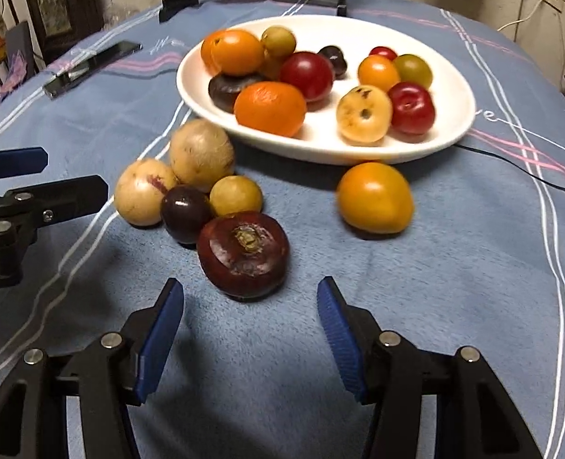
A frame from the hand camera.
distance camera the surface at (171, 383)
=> Maybe 10.9cm.
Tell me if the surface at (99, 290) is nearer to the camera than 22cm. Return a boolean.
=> true
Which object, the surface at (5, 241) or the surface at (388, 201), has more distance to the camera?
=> The surface at (388, 201), by depth.
